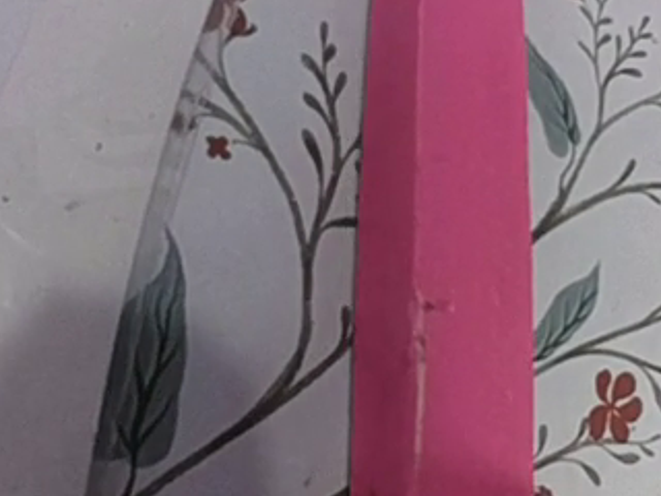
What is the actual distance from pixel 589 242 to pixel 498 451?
6.0cm

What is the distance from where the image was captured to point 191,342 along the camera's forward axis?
3.91 inches

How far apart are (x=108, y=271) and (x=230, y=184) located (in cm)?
2.3

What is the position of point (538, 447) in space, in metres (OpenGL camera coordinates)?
(0.037, -0.037, -0.120)

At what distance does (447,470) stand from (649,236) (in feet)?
0.275

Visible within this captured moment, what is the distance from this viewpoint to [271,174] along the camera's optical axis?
0.359 ft

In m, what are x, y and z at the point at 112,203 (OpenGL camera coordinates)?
(-0.031, 0.006, -0.095)

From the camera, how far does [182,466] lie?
9.5cm

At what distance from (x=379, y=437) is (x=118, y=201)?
1.91 inches

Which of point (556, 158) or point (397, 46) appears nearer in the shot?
point (397, 46)

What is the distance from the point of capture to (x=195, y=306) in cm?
10.1

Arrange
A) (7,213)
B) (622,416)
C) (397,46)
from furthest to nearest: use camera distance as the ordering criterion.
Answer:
(622,416) → (397,46) → (7,213)

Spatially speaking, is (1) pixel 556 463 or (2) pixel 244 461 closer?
(2) pixel 244 461

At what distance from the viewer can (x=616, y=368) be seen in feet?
0.432

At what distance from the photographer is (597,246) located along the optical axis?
0.444 ft

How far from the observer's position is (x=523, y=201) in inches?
4.00

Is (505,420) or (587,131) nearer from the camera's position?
(505,420)

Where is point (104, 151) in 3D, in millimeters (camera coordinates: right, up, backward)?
(-32, 13, -96)

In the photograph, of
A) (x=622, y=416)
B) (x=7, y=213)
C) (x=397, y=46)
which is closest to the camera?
(x=7, y=213)

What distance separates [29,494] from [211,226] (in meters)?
0.046

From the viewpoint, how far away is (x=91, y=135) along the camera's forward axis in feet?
0.314

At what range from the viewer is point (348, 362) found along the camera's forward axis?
10.9 cm

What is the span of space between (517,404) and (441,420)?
0.012m
